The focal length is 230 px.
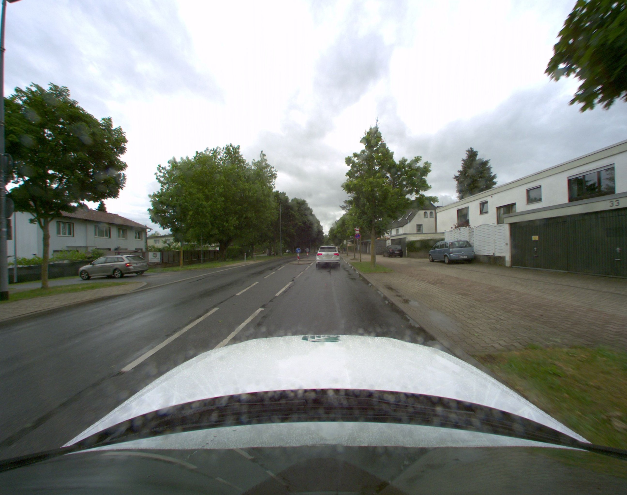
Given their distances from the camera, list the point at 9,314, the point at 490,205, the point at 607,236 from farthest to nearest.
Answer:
the point at 490,205, the point at 607,236, the point at 9,314

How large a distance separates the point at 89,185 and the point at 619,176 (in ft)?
84.4

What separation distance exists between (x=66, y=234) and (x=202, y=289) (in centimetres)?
2957

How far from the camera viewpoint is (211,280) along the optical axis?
10.9 meters

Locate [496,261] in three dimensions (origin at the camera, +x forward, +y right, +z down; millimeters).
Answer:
(13617, 10379, 862)

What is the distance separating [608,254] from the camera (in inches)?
320

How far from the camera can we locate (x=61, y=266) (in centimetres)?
2100

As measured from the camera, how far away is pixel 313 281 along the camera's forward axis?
400 inches

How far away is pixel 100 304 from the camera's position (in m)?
6.31

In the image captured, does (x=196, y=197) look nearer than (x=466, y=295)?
No

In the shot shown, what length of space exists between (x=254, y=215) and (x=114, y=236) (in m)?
21.1

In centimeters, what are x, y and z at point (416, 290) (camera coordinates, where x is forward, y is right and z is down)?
(752, 317, 142)

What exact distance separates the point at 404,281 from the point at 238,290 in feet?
20.8

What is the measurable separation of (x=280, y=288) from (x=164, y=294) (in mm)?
3718

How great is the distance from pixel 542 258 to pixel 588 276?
8.30 feet

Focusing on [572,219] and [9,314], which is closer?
[9,314]

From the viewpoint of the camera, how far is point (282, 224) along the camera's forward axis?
4219 centimetres

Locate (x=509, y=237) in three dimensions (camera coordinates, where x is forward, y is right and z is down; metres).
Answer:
(12.58, 10.29, -0.46)

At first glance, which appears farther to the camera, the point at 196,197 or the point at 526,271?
the point at 196,197

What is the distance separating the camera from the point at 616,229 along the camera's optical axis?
790cm

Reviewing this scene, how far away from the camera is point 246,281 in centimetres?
1025

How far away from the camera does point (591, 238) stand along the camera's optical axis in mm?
8689

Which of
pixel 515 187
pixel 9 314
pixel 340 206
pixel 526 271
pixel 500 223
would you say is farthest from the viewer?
pixel 340 206
